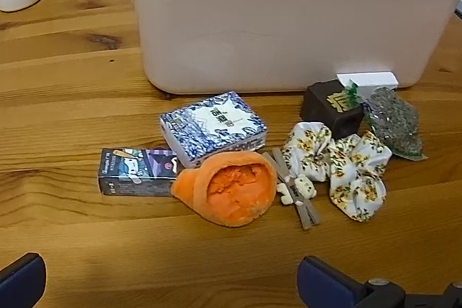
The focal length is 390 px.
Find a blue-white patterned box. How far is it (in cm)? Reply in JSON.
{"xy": [212, 127], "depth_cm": 25.8}
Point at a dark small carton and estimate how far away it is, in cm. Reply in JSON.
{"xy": [136, 171], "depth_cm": 23.4}
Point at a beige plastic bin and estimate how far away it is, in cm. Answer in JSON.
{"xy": [275, 0], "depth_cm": 22.9}
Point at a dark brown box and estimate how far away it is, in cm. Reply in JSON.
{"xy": [329, 107], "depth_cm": 26.0}
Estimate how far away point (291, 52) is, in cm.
26.7
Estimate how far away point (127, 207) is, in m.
0.245
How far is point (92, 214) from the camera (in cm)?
24.2
